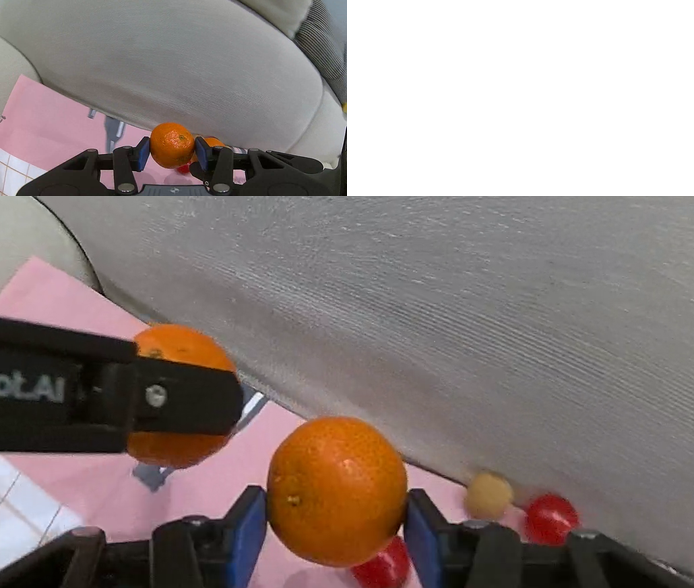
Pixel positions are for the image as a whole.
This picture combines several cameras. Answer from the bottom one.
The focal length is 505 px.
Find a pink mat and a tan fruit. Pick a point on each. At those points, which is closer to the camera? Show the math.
Pink mat: at (61, 304), depth ≈ 34.6 cm
Tan fruit: at (487, 493), depth ≈ 26.8 cm
Comparison: 26.8 < 34.6
Answer: tan fruit
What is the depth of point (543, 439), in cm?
25.5
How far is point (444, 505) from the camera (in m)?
0.282
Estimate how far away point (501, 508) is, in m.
0.265
